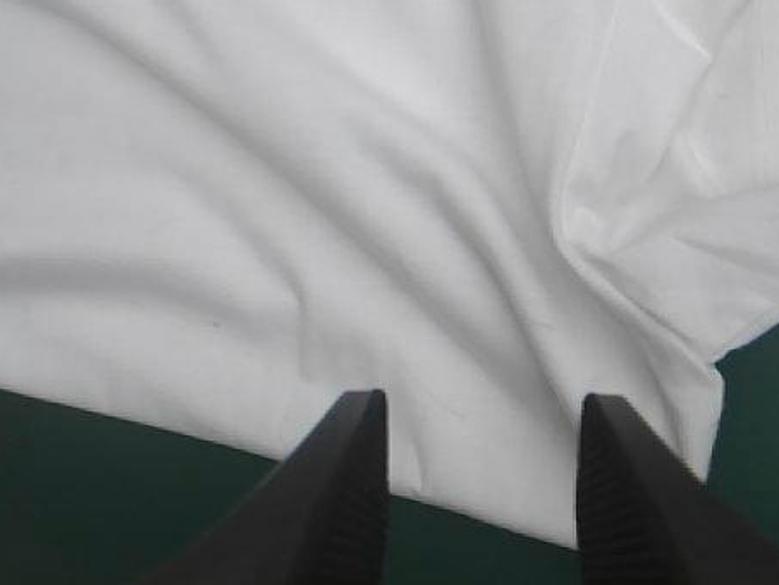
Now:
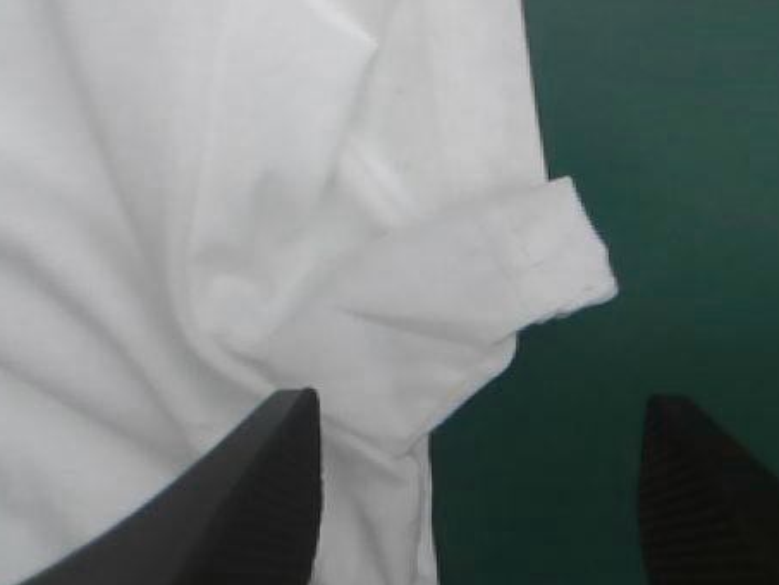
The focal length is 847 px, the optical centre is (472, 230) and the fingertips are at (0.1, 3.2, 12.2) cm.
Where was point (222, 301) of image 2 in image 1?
[579, 226]
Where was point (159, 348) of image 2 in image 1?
[518, 260]
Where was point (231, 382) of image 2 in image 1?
[583, 283]
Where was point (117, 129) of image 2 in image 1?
[529, 87]
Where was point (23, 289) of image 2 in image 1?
[424, 209]
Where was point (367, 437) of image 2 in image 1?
[687, 339]
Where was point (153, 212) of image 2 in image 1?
[545, 150]
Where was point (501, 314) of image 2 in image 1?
out of view
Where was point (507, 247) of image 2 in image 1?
out of view
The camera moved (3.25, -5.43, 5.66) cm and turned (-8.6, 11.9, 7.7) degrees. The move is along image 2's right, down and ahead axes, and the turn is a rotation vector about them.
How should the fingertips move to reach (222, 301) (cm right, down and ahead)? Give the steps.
Match in image 1: (579, 226)
Lens distortion: small
Corrected for the turn = (579, 226) rotated by (8.6, -11.9, -7.7) degrees = (393, 95)
Disparity in y = 95 - 301 = -206 px
Pixels from centre = 95 - 230 = -135 px
Depth = (focal length · move down - pixels from centre · move ahead) / disparity = (847 · (-5.43) - (-135) · 5.66) / (-206) = (-4599.21 - (-764.1)) / (-206) = -3835.11 / (-206) = 18.6 cm
Right of the camera = (x - centre x) · depth / focal length = (222 - 472) · 18.6 / 847 = -5.5 cm
Down from the camera = (y - centre y) · depth / focal length = (301 - 230) · 18.6 / 847 = 1.6 cm
Offset = (right, down, depth) - fingertips = (-5.5, 1.6, 18.6) - (0.1, 3.2, 12.2) = (-5.6, -1.6, 6.4) cm
Between the fingers? no
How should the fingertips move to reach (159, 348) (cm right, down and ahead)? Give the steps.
Match in image 1: (518, 260)
Lens distortion: small
Corrected for the turn = (518, 260) rotated by (8.6, -11.9, -7.7) degrees = (336, 137)
Disparity in y = 137 - 348 = -211 px
Pixels from centre = 137 - 230 = -93 px
Depth = (focal length · move down - pixels from centre · move ahead) / disparity = (847 · (-5.43) - (-93) · 5.66) / (-211) = (-4599.21 - (-526.38)) / (-211) = -4072.83 / (-211) = 19.3 cm
Right of the camera = (x - centre x) · depth / focal length = (159 - 472) · 19.3 / 847 = -7.1 cm
Down from the camera = (y - centre y) · depth / focal length = (348 - 230) · 19.3 / 847 = 2.7 cm
Offset = (right, down, depth) - fingertips = (-7.1, 2.7, 19.3) - (0.1, 3.2, 12.2) = (-7.2, -0.5, 7.1) cm
Between the fingers? no
